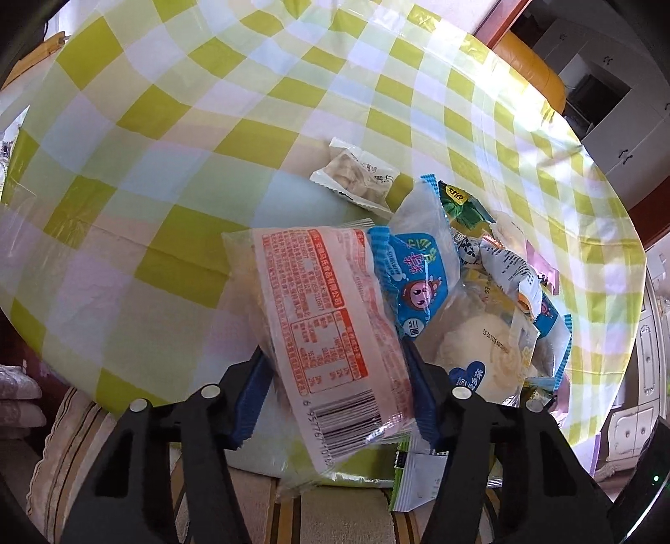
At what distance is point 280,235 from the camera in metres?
0.104

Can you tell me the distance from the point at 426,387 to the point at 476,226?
140 millimetres

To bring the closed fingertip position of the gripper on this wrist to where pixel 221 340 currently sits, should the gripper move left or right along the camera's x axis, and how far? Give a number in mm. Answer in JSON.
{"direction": "left", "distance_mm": 58}

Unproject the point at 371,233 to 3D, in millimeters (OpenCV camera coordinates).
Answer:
(17, -21, 119)

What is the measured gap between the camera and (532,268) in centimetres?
14.1

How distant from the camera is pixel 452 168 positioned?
26.3cm

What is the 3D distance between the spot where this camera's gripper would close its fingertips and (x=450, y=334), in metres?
0.070

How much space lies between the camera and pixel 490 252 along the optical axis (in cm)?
15.8

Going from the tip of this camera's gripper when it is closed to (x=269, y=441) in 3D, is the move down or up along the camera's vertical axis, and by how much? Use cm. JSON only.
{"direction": "down", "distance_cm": 4.7}

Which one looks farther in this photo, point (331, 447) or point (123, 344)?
point (123, 344)

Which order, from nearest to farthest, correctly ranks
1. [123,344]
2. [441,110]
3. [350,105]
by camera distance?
[123,344]
[350,105]
[441,110]

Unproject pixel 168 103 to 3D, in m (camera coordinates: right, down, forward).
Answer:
(-0.156, -0.163, 0.160)

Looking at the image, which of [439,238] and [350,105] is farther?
[350,105]

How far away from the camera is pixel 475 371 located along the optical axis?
12.1 centimetres

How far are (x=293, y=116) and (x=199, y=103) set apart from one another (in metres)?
0.096

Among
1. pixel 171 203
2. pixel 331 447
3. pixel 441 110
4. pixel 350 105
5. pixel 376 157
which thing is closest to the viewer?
pixel 331 447

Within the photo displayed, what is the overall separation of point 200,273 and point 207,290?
0.011 m

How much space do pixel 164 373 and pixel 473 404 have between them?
0.136 meters

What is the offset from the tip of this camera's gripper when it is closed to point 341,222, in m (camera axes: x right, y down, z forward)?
(0.004, -0.073, 0.043)

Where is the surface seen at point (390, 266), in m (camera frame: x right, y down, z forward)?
(0.025, -0.006, 0.117)

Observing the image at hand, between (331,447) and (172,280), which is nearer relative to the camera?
(331,447)

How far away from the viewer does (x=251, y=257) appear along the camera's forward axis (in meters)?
0.102

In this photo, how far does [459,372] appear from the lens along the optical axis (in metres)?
0.123

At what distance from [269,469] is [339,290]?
0.100 metres

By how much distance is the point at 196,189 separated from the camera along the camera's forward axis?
0.489 feet

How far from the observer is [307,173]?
184 millimetres

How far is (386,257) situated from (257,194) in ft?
0.328
